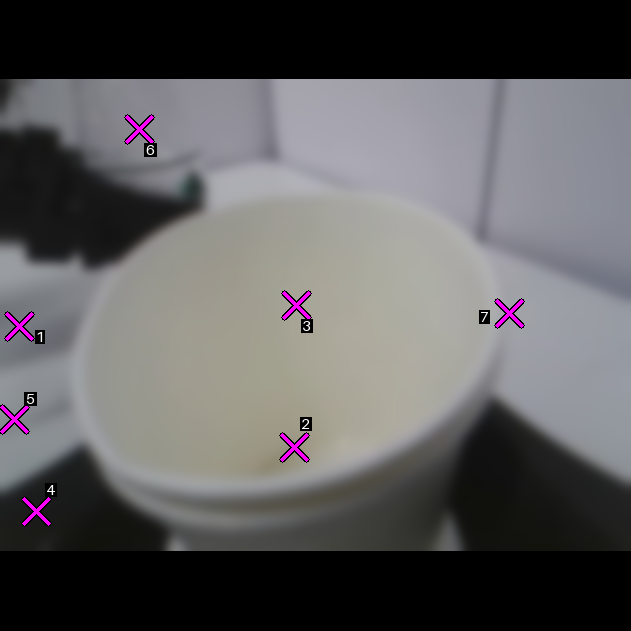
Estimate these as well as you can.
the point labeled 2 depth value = 0.151 m.
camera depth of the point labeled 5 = 0.303 m.
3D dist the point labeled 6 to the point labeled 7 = 0.273 m.
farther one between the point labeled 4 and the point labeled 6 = The point labeled 6.
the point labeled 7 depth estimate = 0.347 m.
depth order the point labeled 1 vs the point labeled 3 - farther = The point labeled 1.
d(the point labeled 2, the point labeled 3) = 0.049 m.
